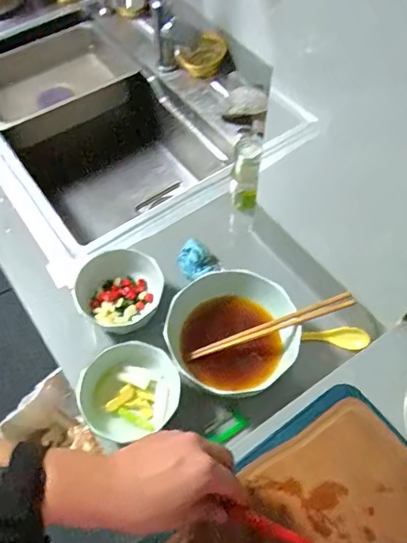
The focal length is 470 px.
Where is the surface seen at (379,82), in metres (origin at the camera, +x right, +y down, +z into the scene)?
(0.390, -0.419, 1.056)

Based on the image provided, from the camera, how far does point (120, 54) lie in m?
1.195

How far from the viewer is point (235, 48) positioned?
0.954m

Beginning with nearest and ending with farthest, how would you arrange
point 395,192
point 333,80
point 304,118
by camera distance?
1. point 304,118
2. point 333,80
3. point 395,192

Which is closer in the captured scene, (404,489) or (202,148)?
(404,489)

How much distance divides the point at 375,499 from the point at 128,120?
39.25 inches

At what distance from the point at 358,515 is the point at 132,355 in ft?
1.064

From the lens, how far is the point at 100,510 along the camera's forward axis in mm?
344

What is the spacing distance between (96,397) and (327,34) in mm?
835

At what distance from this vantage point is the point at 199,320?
67.2 cm

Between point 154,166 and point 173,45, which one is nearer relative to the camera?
point 173,45

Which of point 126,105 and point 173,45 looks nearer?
point 173,45

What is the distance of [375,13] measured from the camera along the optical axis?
0.948 meters

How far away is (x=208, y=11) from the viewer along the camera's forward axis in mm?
965

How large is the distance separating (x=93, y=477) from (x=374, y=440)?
29.1 centimetres

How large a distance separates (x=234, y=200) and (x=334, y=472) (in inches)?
18.25

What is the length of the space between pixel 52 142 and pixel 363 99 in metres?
0.745

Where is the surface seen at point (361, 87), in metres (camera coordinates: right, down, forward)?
(0.355, -0.413, 1.070)

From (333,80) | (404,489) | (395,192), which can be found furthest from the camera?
(395,192)

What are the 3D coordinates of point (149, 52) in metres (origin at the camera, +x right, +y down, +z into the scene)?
(-0.134, -0.540, 1.161)

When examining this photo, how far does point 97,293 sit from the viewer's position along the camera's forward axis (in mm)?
697

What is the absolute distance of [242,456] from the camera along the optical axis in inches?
19.02

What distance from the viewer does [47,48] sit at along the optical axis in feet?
3.689
